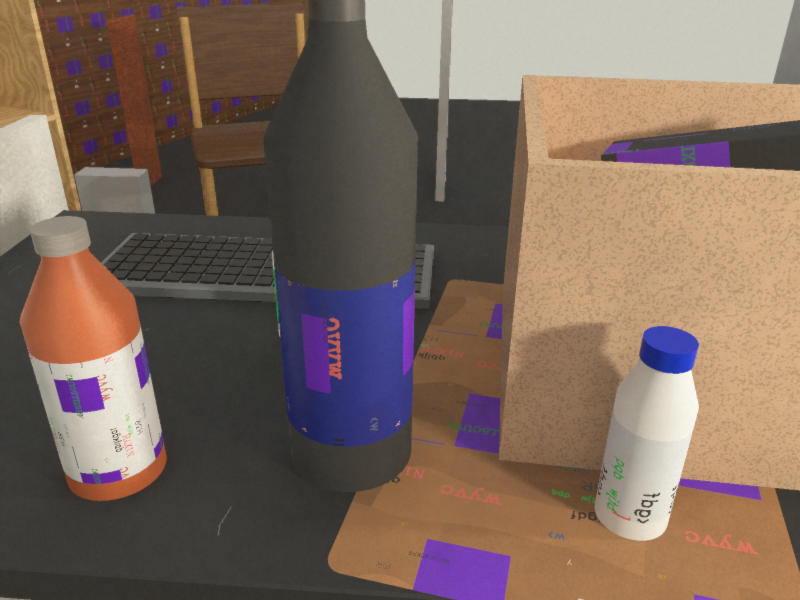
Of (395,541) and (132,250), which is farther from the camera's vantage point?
(132,250)

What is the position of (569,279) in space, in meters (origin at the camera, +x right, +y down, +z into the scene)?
(0.104, -0.013, 0.425)

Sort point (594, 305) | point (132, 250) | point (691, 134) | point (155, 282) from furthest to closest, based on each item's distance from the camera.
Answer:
point (132, 250) → point (155, 282) → point (691, 134) → point (594, 305)

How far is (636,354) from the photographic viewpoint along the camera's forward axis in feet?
1.455

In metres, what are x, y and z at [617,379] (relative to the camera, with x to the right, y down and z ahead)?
(0.142, 0.052, 0.454)

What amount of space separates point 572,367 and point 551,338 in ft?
0.086

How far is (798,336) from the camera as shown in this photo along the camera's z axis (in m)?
0.422

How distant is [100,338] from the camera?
0.411 metres

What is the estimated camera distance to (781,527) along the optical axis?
0.447 meters

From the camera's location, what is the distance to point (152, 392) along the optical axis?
46.8 centimetres

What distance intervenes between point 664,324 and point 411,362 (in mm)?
161

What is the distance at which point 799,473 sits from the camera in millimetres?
470

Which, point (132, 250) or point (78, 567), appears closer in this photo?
point (78, 567)

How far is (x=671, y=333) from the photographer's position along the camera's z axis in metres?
0.398

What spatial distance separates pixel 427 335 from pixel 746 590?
331mm

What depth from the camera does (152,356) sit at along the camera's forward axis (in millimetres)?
615

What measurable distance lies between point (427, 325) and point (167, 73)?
356.4cm

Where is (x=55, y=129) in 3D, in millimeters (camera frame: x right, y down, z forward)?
(-611, -303, 1232)

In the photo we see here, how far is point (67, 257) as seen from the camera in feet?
1.315

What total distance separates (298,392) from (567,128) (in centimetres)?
35.3

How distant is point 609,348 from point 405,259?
0.479ft

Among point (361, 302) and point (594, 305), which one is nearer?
point (361, 302)

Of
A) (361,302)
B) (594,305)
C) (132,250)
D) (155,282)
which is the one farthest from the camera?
(132,250)
